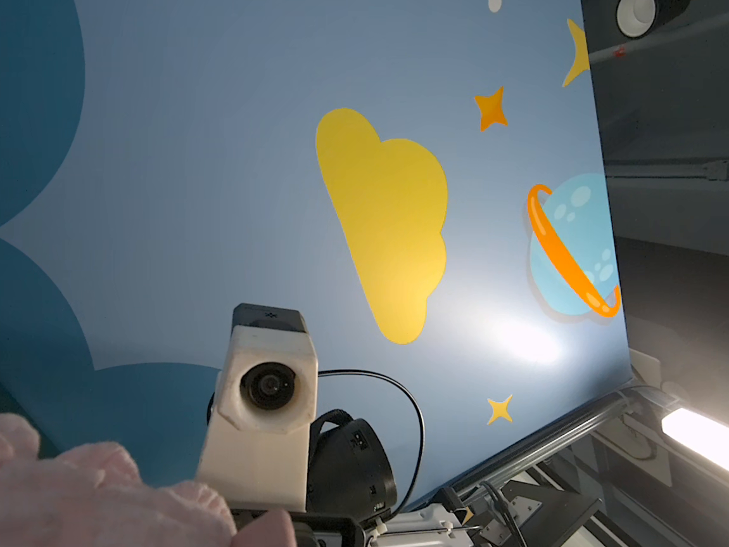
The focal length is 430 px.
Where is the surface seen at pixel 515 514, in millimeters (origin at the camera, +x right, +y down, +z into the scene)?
(259, 399, 758)

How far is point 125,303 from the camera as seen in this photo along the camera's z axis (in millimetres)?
537

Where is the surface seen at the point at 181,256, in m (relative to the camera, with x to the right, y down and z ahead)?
(-0.253, -0.020, 0.554)

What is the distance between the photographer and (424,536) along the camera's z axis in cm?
40.6

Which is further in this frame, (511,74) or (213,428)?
(511,74)

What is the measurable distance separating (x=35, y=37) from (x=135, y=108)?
4.55 inches

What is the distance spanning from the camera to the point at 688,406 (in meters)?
0.771

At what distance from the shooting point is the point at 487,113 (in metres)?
0.673

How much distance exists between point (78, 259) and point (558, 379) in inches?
31.67

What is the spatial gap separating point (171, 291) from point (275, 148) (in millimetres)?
231

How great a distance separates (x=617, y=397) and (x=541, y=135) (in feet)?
1.549

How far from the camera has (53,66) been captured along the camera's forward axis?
0.459 m

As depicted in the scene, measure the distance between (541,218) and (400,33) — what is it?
0.342m

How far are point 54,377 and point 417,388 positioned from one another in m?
0.560

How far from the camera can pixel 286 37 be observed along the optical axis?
55.1 cm

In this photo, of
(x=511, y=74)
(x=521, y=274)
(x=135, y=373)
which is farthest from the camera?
(x=521, y=274)

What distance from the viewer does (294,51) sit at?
1.830 ft

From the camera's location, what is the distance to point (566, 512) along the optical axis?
0.697m

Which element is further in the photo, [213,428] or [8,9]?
[8,9]

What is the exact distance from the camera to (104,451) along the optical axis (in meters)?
0.105

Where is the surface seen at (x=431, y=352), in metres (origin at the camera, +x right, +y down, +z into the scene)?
(0.104, 0.127, 0.721)

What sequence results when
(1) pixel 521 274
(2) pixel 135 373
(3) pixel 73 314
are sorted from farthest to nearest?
(1) pixel 521 274
(2) pixel 135 373
(3) pixel 73 314
